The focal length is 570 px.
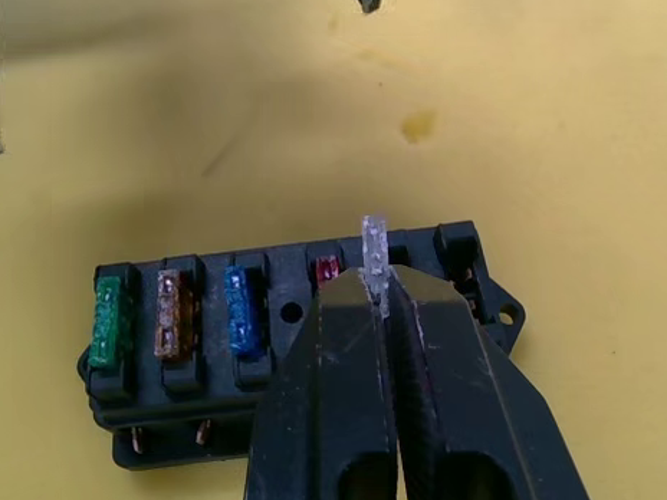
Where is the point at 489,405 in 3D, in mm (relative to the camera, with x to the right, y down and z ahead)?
(18, 18, 64)

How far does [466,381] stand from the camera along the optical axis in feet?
0.219

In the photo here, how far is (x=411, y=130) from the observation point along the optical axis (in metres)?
0.176

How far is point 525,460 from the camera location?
60 mm

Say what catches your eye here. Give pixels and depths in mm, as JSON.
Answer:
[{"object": "pale grey fuse", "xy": [375, 250], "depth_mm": 103}]

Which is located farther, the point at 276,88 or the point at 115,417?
the point at 276,88

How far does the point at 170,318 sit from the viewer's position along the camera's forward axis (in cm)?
11.4

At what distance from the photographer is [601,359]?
0.460ft

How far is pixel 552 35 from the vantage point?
0.189 meters

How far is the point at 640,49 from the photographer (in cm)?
18.4

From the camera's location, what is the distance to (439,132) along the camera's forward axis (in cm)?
17.5

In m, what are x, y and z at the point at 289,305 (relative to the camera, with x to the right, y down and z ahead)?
(-0.009, 0.012, 0.122)

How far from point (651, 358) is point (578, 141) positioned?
2.65 inches

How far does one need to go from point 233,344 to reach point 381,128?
9.3cm

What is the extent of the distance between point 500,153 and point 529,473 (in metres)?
0.127

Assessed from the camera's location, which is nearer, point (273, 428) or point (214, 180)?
point (273, 428)

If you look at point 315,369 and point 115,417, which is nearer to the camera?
point 315,369
